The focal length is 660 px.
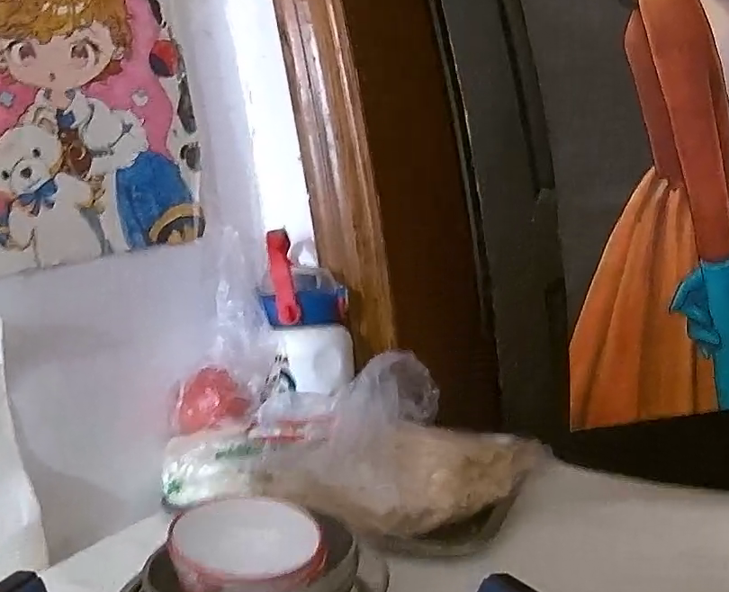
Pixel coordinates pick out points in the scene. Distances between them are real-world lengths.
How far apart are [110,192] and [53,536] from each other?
0.990 feet

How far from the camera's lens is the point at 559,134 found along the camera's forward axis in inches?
32.83

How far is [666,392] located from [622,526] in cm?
51.0

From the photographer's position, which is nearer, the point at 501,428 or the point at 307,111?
the point at 307,111

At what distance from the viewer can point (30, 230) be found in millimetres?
485

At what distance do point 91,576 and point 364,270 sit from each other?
385 mm

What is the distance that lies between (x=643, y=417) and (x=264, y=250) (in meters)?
0.588

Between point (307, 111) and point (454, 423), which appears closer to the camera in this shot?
point (307, 111)

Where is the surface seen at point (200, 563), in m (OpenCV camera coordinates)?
(-0.085, 0.141, 0.324)

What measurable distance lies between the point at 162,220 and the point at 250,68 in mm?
211

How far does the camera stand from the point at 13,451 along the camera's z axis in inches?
17.82

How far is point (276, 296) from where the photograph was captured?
23.93 inches

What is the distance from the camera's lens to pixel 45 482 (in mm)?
477

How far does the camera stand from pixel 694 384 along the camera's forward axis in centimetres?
88.5

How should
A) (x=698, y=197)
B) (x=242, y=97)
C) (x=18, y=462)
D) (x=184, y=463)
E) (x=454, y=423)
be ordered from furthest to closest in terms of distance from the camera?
(x=698, y=197) > (x=454, y=423) > (x=242, y=97) > (x=184, y=463) > (x=18, y=462)

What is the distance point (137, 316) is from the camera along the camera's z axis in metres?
0.573

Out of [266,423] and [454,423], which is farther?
[454,423]

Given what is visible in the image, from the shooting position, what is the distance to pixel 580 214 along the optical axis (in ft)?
2.780

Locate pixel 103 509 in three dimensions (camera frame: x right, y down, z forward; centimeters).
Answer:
(-22.3, 18.1, 52.0)

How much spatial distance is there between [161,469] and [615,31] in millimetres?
791

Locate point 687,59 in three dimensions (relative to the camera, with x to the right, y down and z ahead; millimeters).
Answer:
(463, -350, 832)

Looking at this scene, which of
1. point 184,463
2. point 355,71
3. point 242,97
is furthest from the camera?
point 242,97

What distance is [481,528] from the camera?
17.61 inches
